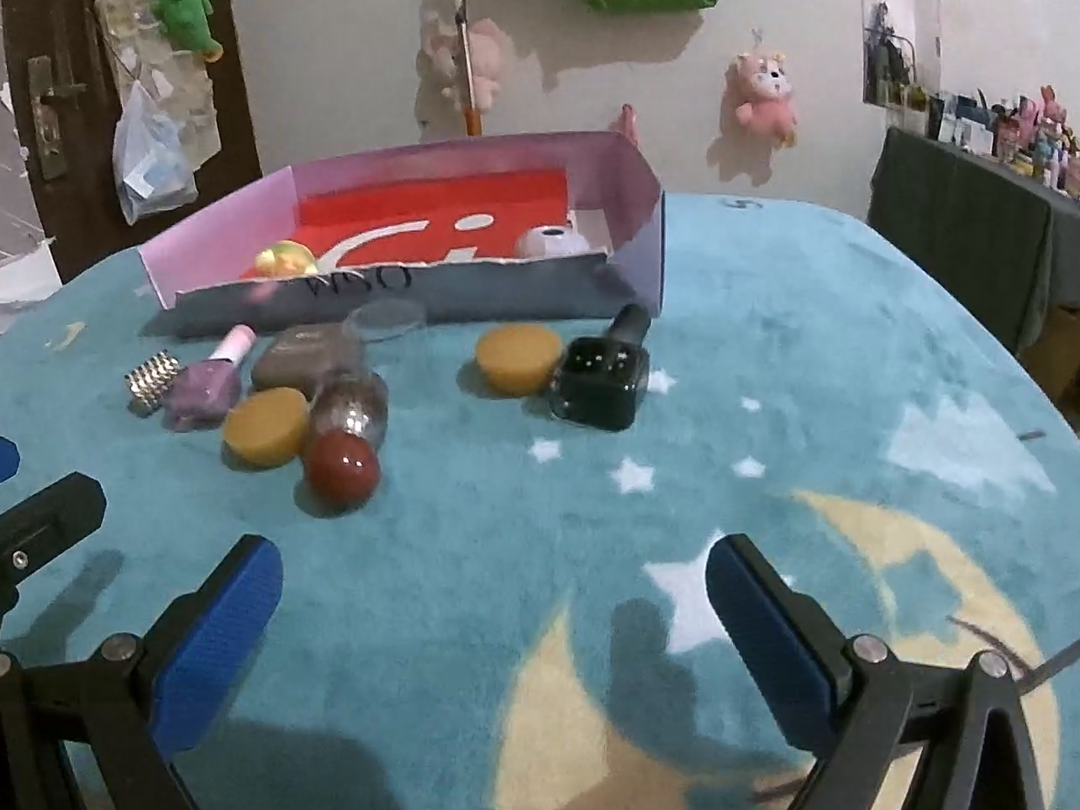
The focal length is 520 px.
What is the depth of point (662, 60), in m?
1.05
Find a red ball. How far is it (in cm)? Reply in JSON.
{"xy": [342, 466], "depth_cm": 16.1}
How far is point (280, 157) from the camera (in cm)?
134.1
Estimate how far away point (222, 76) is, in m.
1.09
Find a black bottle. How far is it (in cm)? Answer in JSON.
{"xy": [601, 376], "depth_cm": 18.7}
